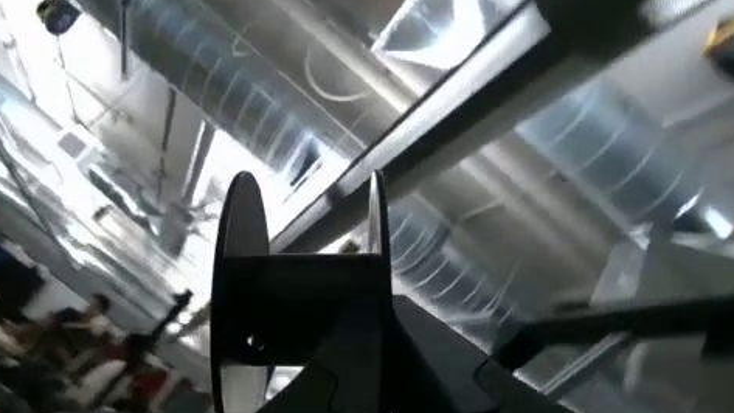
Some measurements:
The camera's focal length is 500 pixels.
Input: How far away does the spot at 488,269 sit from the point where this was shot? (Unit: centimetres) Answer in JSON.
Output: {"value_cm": 292.5}
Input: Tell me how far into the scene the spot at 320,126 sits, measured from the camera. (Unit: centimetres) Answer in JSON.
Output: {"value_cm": 271.8}
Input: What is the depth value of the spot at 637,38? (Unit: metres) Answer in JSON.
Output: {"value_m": 0.987}
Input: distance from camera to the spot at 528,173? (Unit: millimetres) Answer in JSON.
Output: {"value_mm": 2386}
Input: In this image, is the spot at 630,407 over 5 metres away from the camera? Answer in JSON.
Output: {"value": false}
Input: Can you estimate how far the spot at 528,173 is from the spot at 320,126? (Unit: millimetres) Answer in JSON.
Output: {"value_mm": 1084}
